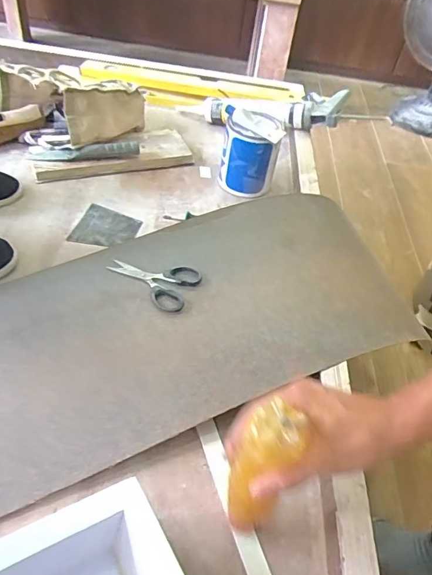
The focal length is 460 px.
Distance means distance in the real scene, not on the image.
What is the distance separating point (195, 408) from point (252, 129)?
1.539 feet

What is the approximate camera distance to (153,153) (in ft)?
2.75

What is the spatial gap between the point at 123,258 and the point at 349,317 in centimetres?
31.5

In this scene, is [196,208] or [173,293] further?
[196,208]

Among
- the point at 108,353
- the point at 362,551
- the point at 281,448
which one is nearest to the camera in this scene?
the point at 281,448

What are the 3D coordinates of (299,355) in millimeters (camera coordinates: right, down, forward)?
(101, 83, 557)

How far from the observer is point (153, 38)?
1.68 m

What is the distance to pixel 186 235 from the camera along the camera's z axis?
0.65 meters

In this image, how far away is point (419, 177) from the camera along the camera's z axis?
1598 millimetres

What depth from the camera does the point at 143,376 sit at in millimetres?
525

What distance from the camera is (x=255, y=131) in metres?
0.75

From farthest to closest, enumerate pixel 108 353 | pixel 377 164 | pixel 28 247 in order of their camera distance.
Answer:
pixel 377 164, pixel 28 247, pixel 108 353

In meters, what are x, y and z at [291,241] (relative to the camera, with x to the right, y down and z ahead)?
(0.113, -0.069, 0.689)

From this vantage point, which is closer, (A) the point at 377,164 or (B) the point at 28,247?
(B) the point at 28,247

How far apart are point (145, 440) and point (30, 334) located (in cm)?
19.1

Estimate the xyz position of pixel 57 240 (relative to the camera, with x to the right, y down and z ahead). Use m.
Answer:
(-0.234, -0.069, 0.680)

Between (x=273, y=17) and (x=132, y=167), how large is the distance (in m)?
0.93

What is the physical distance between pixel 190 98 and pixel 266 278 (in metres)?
0.55

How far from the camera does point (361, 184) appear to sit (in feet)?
5.01

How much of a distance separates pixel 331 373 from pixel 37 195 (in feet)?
1.72

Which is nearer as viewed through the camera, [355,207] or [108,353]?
[108,353]

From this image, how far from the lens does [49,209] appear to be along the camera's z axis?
719 millimetres

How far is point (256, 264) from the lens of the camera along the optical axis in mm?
639
